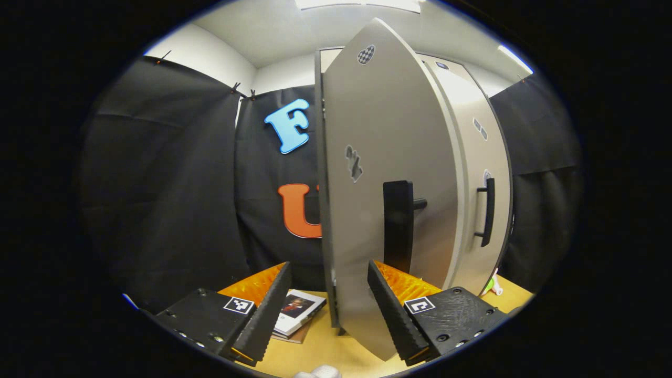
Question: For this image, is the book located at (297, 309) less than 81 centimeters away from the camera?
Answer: yep

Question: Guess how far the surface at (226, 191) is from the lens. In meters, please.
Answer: 0.721 meters

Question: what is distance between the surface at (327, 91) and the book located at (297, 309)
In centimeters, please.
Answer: 78.0 centimeters

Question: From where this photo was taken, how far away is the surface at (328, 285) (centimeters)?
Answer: 33.4 centimeters

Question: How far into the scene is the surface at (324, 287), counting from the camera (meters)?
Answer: 0.804 meters

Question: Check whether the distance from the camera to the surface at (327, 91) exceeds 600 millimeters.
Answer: nope

